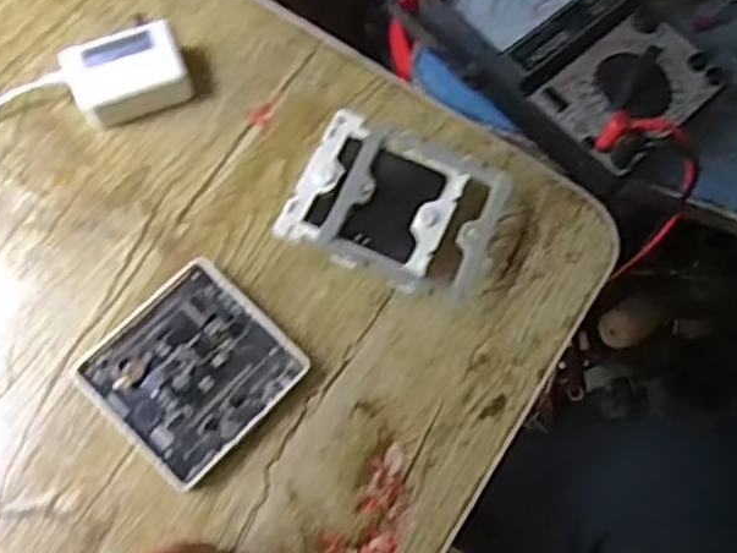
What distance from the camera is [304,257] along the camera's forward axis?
1.394 feet

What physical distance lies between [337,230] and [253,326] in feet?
0.219

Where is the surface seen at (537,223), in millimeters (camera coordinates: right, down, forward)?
(98, -31, 437)

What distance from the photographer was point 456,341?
412mm

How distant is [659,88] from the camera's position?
437mm

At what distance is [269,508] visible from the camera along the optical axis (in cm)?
38.4

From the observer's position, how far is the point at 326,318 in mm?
416

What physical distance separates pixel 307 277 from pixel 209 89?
0.450ft

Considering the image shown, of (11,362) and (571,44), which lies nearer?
(11,362)

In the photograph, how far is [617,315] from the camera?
68.0cm

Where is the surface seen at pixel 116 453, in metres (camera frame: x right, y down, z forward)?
(-0.127, 0.089, 0.394)

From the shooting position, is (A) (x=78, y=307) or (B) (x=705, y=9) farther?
(B) (x=705, y=9)

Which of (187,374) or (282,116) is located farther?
(282,116)

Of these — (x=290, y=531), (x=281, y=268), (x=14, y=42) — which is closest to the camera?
(x=290, y=531)

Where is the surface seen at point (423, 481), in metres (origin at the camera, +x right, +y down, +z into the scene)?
(0.028, 0.104, 0.389)

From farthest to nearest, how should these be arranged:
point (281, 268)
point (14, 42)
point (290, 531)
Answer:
point (14, 42), point (281, 268), point (290, 531)

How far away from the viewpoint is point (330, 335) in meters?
0.413

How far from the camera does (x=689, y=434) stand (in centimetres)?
79.2

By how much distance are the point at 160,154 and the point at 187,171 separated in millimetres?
19

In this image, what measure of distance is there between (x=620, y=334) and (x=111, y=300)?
17.71 inches

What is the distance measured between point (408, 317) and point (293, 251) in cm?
7.4

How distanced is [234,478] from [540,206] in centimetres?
22.7

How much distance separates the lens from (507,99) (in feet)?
1.463
